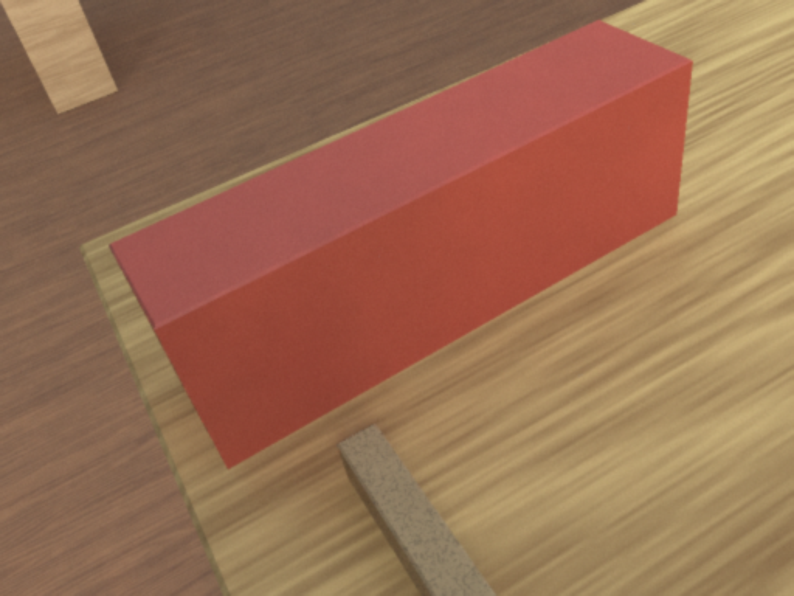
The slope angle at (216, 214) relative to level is 0 deg.
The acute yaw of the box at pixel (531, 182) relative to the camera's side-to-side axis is 31 deg.
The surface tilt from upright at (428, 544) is 90 deg.
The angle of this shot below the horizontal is 43 deg.
